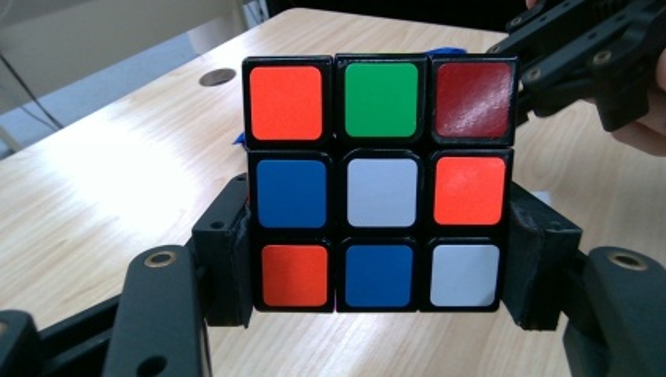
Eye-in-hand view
- nearer of the surface at (607, 190) and the surface at (165, 79): the surface at (607, 190)
- the surface at (173, 91) distance from lens: 17 inches
- camera-to-surface at (440, 120) distance: 3 inches
